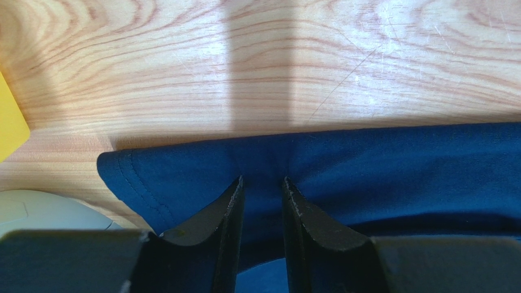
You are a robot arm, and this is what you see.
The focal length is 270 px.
Gust hitting the yellow bin @ 13,125 on its centre-facing side: would it move right or left in the photo? Left
Would panning the wrist camera slightly right bring the yellow bin @ 13,125 nearer the image centre? No
Would pulling the navy cloth @ 413,180 to the left bring it closer to the centre of the photo? Yes
